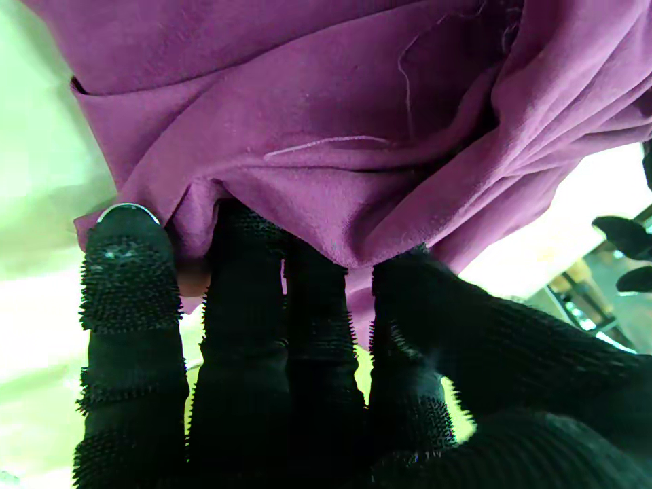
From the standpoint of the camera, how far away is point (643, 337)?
1230mm

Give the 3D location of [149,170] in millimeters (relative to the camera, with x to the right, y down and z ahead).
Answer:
(-39, -16, 82)

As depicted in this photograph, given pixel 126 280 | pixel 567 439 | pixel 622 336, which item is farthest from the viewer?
pixel 622 336

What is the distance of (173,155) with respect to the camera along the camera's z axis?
0.080m

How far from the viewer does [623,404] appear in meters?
0.047

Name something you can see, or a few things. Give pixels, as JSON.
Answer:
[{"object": "shorts", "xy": [337, 136]}]

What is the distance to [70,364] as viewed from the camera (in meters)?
0.146

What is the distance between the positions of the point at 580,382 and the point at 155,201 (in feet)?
0.281

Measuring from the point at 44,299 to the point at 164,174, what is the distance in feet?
0.225

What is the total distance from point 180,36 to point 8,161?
46 mm

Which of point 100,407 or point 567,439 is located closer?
point 567,439

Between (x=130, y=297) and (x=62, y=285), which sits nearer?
(x=130, y=297)

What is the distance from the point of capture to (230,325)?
94mm

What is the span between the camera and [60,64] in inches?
2.78

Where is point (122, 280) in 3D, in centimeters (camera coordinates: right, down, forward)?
(-4.2, 0.8, 7.6)

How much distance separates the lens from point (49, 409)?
0.164 meters

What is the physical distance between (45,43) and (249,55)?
0.125 ft

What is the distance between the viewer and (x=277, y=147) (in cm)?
8.4
